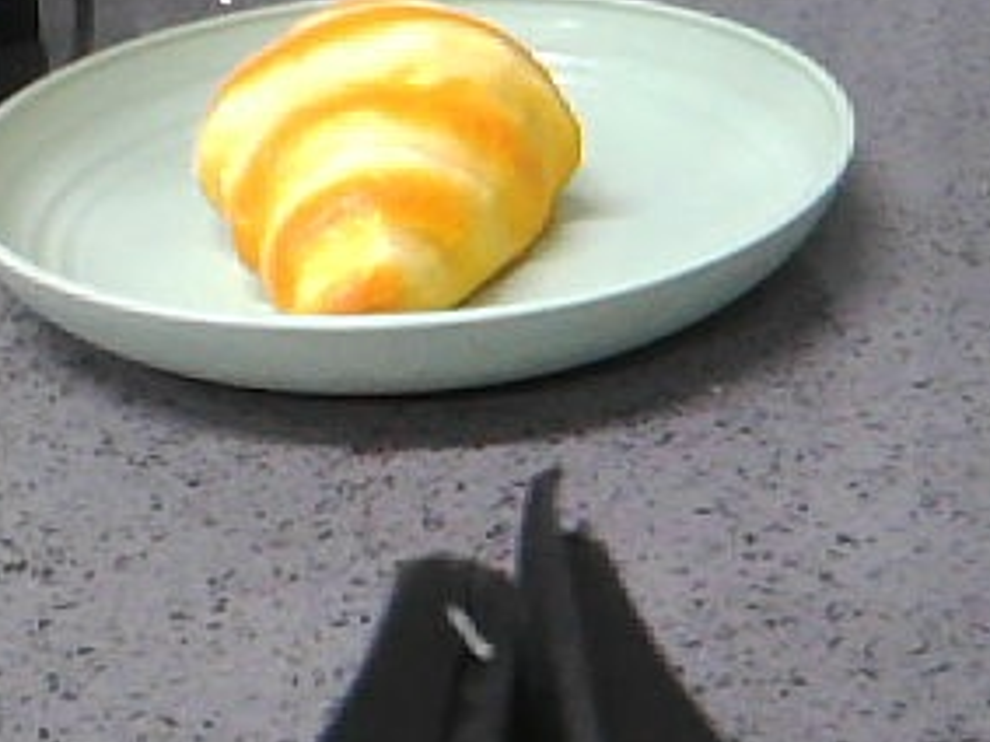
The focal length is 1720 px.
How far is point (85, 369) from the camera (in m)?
0.346
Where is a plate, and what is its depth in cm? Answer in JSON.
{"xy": [715, 127], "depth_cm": 42.0}
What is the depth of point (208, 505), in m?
0.299
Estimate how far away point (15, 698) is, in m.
0.254
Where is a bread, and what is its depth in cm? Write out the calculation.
Location: (390, 155)
Edges: (246, 258), (530, 54)
Span in the image = √((530 - 246)² + (258 - 54)²) = 350 px
True span ≈ 7.5 cm
Distance from the camera = focal length · true span / span in the image = 1720 · 7.5 / 350 = 36.9 cm
